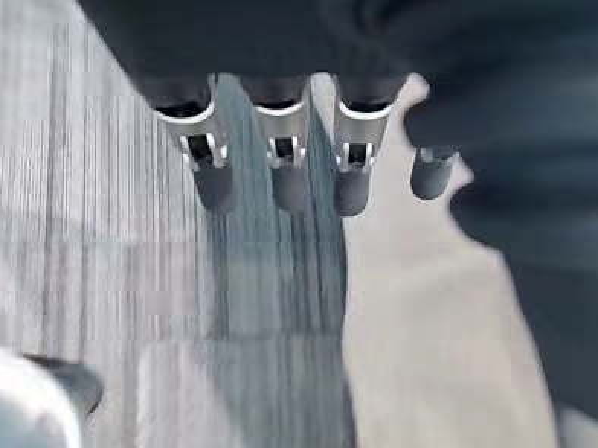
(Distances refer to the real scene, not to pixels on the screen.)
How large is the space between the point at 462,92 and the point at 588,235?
2.6 centimetres

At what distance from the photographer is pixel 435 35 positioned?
2.53 inches

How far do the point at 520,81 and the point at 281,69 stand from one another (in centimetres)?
4.8

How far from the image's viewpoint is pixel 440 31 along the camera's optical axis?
0.063m

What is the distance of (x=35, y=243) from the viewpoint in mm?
562

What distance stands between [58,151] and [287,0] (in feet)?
1.982

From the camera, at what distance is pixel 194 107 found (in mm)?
126

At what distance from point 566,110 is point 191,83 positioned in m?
0.082

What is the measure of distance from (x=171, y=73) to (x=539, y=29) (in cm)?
6.8

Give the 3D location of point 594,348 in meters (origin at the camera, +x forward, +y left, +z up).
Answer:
(0.068, -0.044, -0.019)

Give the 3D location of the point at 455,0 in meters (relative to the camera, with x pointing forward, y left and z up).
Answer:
(0.059, -0.020, 0.028)

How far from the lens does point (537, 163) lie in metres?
0.063

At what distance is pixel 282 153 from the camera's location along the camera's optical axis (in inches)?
6.55

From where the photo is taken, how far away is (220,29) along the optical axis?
0.082 m

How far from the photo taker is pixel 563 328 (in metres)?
0.072

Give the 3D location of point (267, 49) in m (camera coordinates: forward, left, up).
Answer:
(0.087, 0.006, 0.033)

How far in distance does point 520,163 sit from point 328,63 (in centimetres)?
4.3

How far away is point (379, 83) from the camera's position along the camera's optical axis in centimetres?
12.1
